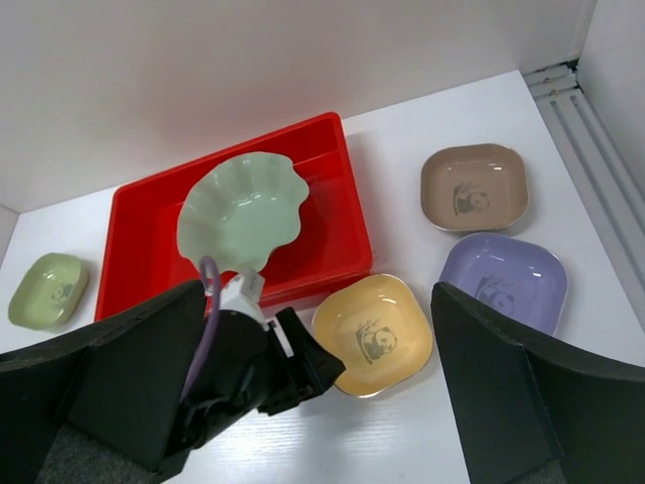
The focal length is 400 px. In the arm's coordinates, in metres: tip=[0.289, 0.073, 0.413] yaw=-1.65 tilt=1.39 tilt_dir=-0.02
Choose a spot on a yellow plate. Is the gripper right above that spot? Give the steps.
Yellow plate: pixel (373, 325)
Where the gripper would land: (432, 407)
Offset right in the picture ≈ -0.068 m
Offset up in the picture ≈ 0.106 m
Picture right, in the arm's axes = (cos(yaw), sin(yaw)) = (cos(-1.65), sin(-1.65)) = (-0.079, -0.997)
Picture up, in the arm's axes = (-sin(yaw), cos(yaw)) = (0.997, -0.079)
Move = offset right · picture right + offset up · picture up = -0.068 · (-0.079, -0.997) + 0.106 · (0.997, -0.079) = (0.111, 0.059) m
Target = tip + move = (0.289, 0.073) + (0.111, 0.059) = (0.400, 0.132) m
Distance to move = √(0.111² + 0.059²) = 0.126 m
Lined up (within 0.02 m)? 0.126 ≥ 0.02, so no
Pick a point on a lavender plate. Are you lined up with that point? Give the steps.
Lavender plate: pixel (507, 272)
Where the gripper would land: (432, 407)
Offset right in the picture ≈ 0.116 m
Offset up in the picture ≈ 0.160 m
Picture right, in the arm's axes = (cos(yaw), sin(yaw)) = (cos(-1.65), sin(-1.65)) = (-0.079, -0.997)
Picture up, in the arm's axes = (-sin(yaw), cos(yaw)) = (0.997, -0.079)
Move = offset right · picture right + offset up · picture up = 0.116 · (-0.079, -0.997) + 0.160 · (0.997, -0.079) = (0.150, -0.128) m
Target = tip + move = (0.289, 0.073) + (0.150, -0.128) = (0.439, -0.055) m
Distance to move = √(0.150² + (-0.128)²) = 0.197 m
Lined up (within 0.02 m)? 0.197 ≥ 0.02, so no
